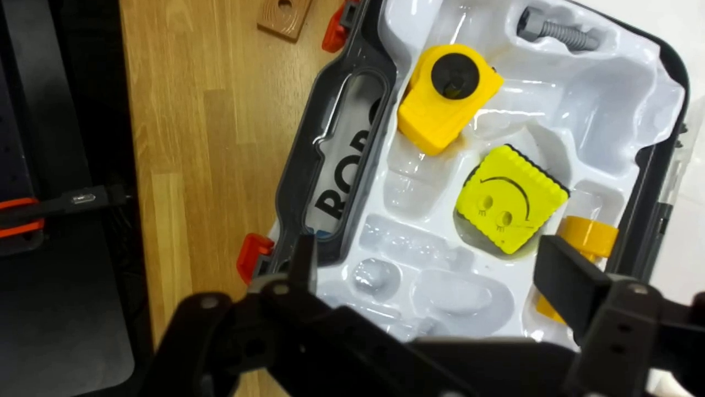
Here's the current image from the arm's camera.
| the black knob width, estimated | 0.030 metres. |
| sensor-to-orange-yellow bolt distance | 0.251 metres. |
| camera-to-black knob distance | 0.250 metres. |
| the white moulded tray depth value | 0.258 metres. |
